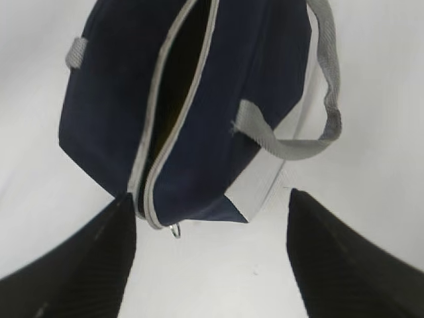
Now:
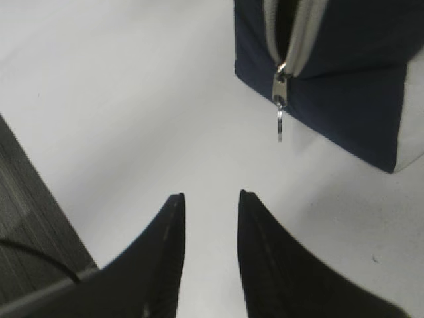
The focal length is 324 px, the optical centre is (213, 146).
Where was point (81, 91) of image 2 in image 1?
[41, 226]
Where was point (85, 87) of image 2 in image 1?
[43, 222]
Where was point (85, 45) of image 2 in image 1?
[28, 188]
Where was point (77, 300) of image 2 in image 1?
on the gripper
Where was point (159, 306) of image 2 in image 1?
on the gripper
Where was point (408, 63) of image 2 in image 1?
[226, 198]
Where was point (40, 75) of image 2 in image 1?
[2, 223]
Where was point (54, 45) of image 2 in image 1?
[2, 195]
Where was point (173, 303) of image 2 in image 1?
on the gripper
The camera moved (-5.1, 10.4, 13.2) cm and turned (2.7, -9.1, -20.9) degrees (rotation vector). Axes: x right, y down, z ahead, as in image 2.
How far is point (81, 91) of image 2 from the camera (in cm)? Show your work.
Match in image 1: (41, 226)
Lens distortion: small
With the camera's turn undone = (41, 226) rotated by (-2.7, 9.1, 20.9) degrees = (82, 182)
Shift in y = 182 - 91 = 91 px
Pixels from centre = 182 - 146 = 36 px
Depth = (focal length · move down - pixels from centre · move ahead) / shift = (324 · 10.4 - 36 · 13.2) / 91 = (3369.6 - 475.2) / 91 = 2894.4 / 91 = 31.8 cm
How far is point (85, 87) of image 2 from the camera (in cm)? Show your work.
Match in image 1: (43, 222)
Lens distortion: small
With the camera's turn undone = (43, 222) rotated by (-2.7, 9.1, 20.9) degrees = (85, 179)
Shift in y = 179 - 87 = 92 px
Pixels from centre = 179 - 146 = 33 px
Depth = (focal length · move down - pixels from centre · move ahead) / shift = (324 · 10.4 - 33 · 13.2) / 92 = (3369.6 - 435.6) / 92 = 2934 / 92 = 31.9 cm
